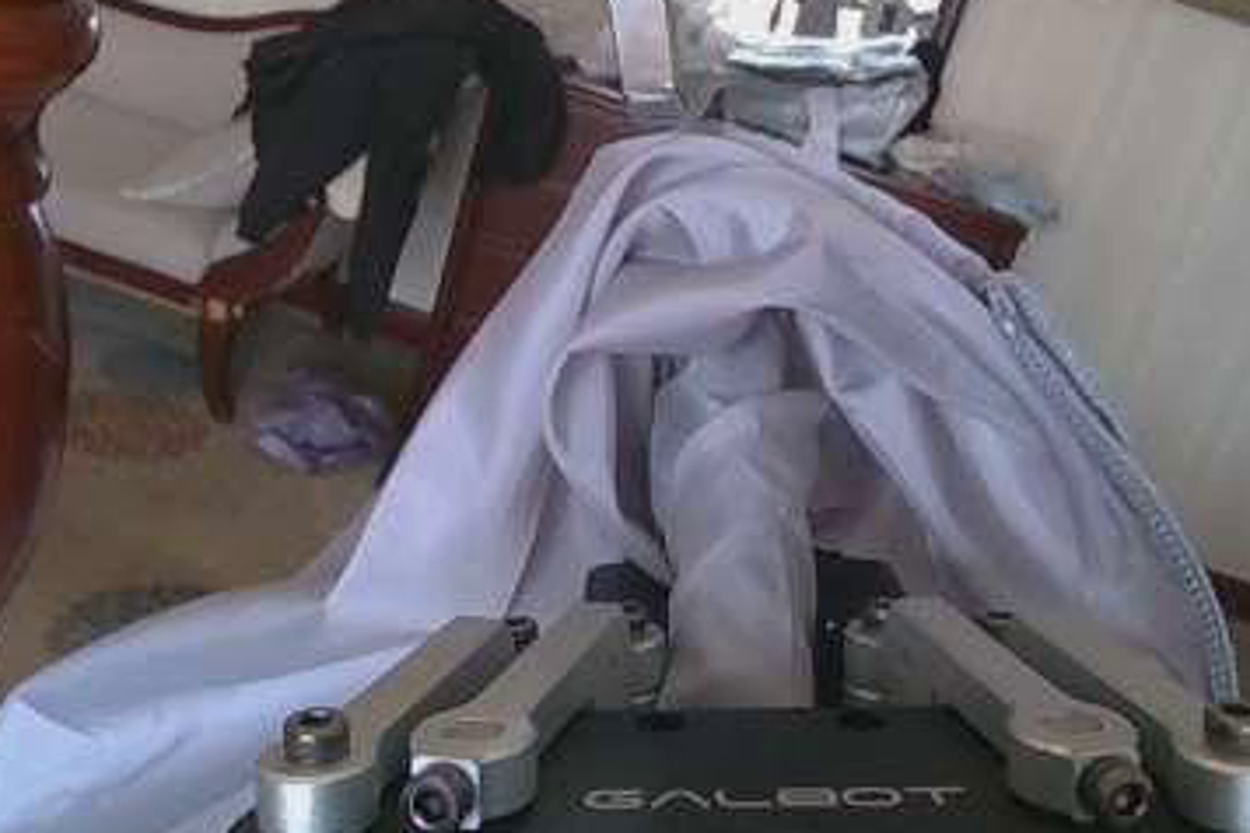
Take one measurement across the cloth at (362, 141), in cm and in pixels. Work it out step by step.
Physical size ≈ 69.2 cm
Edge pixels: (255, 239), (506, 10)
Size in the image = √((506 - 255)² + (239 - 10)²) = 340 px
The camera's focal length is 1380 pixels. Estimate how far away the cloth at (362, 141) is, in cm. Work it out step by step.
Depth = focal length · physical size / size in the image = 1380 · 69.2 / 340 = 280.9 cm
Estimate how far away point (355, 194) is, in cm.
271.6
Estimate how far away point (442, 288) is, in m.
3.118
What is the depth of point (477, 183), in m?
3.016
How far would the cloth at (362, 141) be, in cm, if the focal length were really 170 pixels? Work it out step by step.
Depth = focal length · physical size / size in the image = 170 · 69.2 / 340 = 34.6 cm
